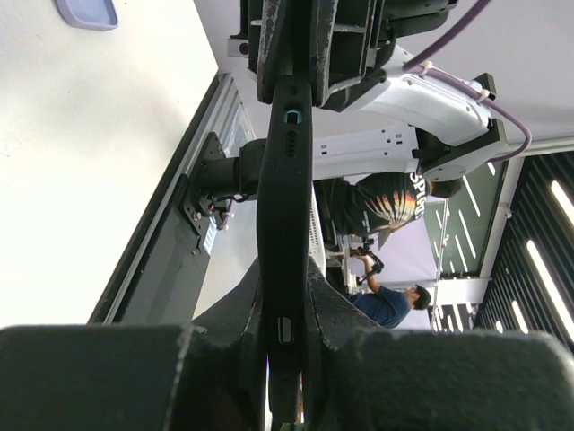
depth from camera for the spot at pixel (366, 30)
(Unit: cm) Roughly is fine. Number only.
17
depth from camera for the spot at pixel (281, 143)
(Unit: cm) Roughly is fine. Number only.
9
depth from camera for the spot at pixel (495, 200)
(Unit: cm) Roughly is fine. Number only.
421
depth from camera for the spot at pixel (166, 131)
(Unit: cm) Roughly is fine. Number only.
50
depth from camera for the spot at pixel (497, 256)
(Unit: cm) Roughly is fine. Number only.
443
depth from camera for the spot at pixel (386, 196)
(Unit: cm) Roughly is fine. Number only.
206
